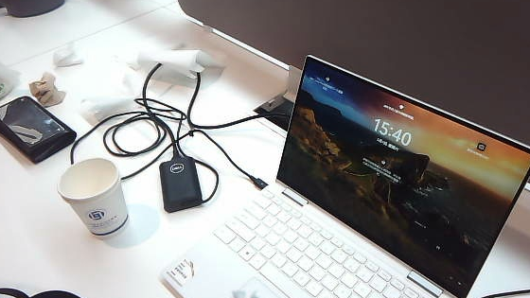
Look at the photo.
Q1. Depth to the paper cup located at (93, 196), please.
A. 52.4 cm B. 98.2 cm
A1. A.

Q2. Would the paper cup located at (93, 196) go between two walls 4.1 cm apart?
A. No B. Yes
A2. A.

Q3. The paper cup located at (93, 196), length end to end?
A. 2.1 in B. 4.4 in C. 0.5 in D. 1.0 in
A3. B.

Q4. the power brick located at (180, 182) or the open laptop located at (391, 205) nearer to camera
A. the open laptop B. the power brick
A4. A.

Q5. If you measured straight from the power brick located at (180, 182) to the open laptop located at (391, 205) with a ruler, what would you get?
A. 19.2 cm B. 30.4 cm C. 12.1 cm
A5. B.

